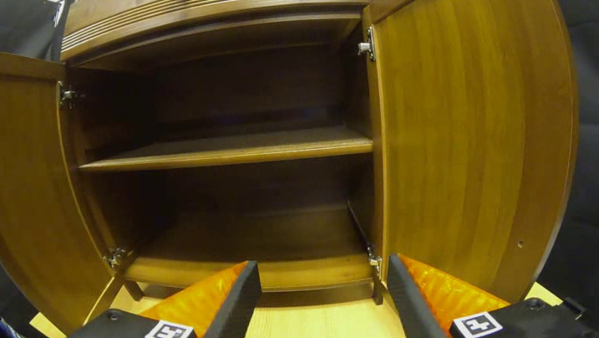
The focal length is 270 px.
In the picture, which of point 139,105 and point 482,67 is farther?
point 139,105

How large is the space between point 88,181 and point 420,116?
608 millimetres

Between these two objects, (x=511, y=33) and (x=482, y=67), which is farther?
(x=482, y=67)

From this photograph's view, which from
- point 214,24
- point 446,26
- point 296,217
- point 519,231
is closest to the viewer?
point 519,231

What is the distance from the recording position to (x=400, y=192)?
34.2 centimetres

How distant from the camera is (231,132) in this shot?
0.723m

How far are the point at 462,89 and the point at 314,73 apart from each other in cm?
55.0

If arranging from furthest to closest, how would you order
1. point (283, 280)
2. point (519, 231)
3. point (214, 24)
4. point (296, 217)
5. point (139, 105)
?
point (296, 217)
point (139, 105)
point (283, 280)
point (214, 24)
point (519, 231)

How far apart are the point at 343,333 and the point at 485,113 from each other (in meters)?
0.507

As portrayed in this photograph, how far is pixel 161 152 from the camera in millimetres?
469

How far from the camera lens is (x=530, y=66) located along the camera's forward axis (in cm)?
10.1

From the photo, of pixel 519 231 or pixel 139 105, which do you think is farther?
pixel 139 105

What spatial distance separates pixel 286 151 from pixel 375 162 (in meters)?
0.143

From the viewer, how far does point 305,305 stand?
0.536m

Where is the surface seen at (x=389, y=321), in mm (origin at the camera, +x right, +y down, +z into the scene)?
(178, 364, 443)

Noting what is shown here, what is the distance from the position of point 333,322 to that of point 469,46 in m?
0.574

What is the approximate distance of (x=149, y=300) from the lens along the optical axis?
20.89 inches

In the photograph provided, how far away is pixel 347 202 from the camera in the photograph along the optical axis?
80.8cm

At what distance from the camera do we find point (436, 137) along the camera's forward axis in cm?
23.6

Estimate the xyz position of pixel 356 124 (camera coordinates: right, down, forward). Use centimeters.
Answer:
(11.5, -10.2, 52.2)

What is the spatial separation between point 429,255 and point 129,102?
2.428 feet

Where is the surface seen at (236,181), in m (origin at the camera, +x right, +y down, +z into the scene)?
(-0.196, 0.047, 0.802)

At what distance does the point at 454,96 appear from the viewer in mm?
192
